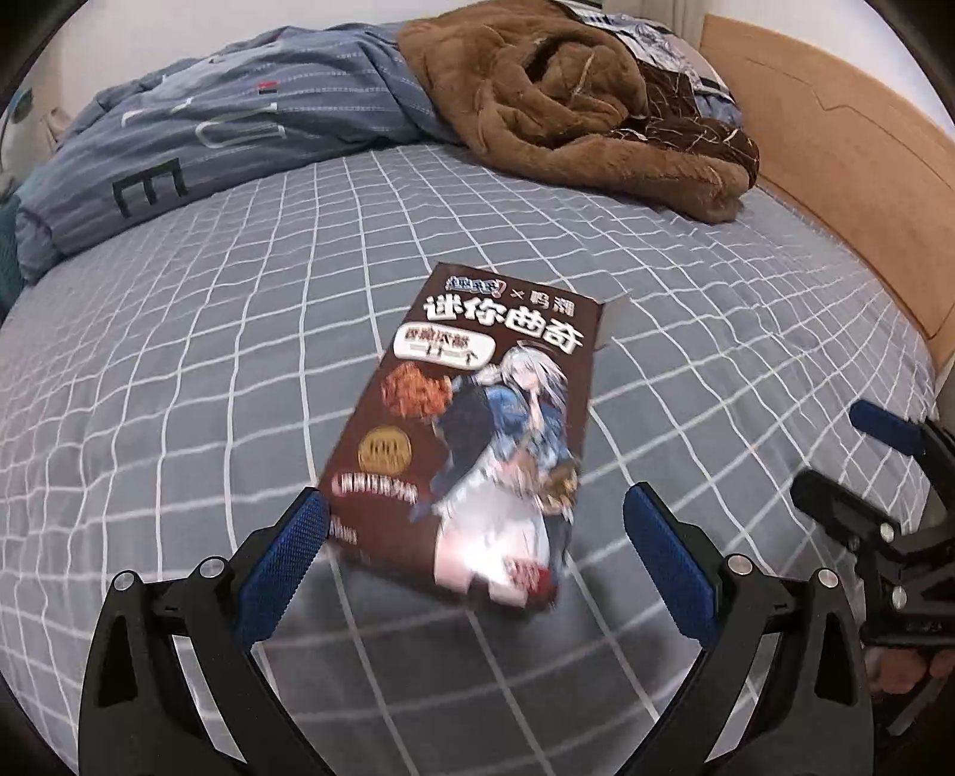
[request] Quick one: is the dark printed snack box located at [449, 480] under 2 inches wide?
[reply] nope
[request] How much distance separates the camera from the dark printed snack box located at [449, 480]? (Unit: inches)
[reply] 4.7 inches
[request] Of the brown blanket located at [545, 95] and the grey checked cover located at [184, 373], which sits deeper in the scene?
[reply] the brown blanket
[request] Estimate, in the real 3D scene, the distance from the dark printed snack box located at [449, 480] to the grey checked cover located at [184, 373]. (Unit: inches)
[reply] 8.4 inches
